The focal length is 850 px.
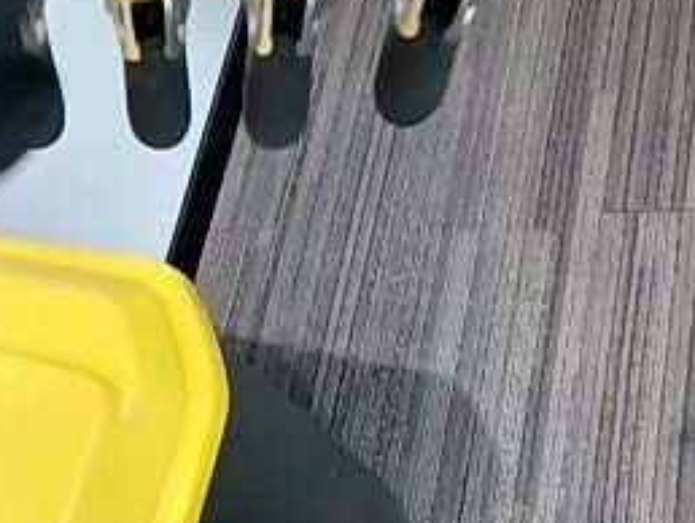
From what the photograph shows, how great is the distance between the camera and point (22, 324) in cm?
35.3

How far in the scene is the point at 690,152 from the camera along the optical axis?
749mm

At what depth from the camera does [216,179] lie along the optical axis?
0.904 metres

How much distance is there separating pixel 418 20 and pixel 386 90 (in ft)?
0.098

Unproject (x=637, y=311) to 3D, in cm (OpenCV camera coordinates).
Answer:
(20.5, 3.8, 70.9)

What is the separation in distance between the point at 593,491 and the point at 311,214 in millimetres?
341

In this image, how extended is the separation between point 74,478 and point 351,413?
44.0cm

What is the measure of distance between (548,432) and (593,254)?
0.477ft

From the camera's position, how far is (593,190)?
759 mm

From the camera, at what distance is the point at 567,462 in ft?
2.219

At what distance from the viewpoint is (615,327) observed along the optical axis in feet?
2.322

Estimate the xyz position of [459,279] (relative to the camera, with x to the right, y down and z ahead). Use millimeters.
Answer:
(89, 15, 762)

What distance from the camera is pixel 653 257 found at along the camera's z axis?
723 mm

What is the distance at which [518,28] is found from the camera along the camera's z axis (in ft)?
2.792

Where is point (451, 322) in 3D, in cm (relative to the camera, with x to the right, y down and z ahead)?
(8.1, 5.0, 74.6)

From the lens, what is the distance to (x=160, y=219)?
0.864 m

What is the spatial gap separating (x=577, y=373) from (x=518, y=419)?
0.054 m

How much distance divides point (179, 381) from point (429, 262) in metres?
0.475
